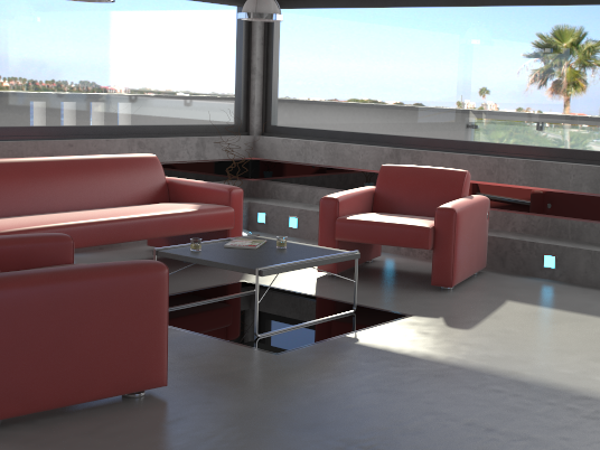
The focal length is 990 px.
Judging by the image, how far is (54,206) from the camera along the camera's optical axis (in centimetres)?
797

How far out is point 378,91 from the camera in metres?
10.0

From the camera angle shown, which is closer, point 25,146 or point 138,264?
point 138,264

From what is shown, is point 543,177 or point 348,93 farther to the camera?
point 348,93

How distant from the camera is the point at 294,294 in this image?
743 cm

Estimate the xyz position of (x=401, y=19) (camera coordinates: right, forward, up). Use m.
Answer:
(1.00, 9.76, 2.03)

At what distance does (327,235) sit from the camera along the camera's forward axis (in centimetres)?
805

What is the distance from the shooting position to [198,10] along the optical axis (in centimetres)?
1029

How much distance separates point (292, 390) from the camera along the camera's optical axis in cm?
513

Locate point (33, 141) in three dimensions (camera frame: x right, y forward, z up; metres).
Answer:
(-2.31, 8.82, 0.72)

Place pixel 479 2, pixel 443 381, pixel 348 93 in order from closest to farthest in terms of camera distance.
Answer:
pixel 443 381 < pixel 479 2 < pixel 348 93

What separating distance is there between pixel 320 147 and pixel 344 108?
48 cm

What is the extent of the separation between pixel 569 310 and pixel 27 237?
384 centimetres

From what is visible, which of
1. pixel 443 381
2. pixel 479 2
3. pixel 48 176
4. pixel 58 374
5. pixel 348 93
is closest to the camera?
pixel 58 374

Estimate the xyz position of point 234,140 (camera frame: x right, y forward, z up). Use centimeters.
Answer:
(-69, 1070, 90)

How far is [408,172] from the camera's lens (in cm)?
858

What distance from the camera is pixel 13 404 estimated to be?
4502 millimetres

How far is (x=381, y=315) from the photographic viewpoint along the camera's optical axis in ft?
22.5

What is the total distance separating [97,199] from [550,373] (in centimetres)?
425

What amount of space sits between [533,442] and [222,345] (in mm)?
2173

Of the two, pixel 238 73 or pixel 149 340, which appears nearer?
pixel 149 340

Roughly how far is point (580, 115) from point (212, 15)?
4.03 metres

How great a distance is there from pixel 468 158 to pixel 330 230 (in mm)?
1871
